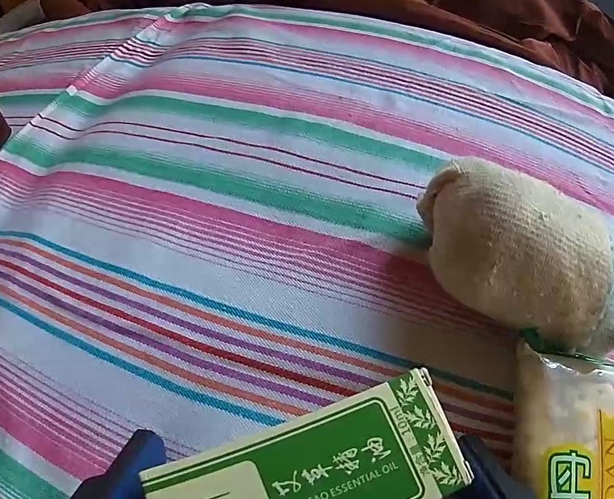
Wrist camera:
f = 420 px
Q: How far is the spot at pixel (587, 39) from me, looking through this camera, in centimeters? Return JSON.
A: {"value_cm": 34.7}
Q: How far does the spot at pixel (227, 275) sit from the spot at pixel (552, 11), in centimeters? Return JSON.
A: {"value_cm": 45.4}
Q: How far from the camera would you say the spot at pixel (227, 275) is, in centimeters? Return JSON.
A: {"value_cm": 14.2}
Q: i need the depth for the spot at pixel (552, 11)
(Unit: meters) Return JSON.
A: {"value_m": 0.342}
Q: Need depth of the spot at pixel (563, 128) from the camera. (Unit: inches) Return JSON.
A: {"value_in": 8.2}
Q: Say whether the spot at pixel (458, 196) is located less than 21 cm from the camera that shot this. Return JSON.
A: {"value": true}
